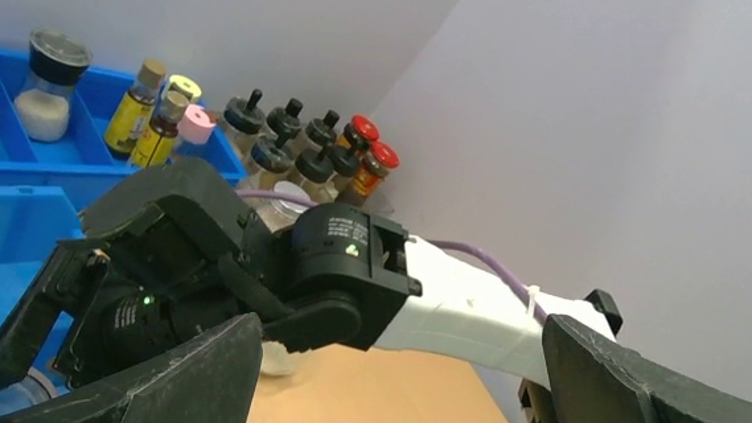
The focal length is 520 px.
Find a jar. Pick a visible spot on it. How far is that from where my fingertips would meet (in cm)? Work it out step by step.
Where the fingertips would meet: at (402, 324), depth ≈ 14.9 cm
Jar: at (58, 58), depth ≈ 58.3 cm
Forward = object depth − fingertip depth = 58.3 − 14.9 = 43.4 cm
Right of the fingertips ≈ -40.9 cm
Down from the fingertips ≈ -25.5 cm
Straight-line distance = √(forward² + right² + down²) = √(43.4² + (-40.9)² + (-25.5)²) = 64.9 cm
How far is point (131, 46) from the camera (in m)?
0.696
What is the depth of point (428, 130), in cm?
100.7
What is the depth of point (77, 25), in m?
0.638
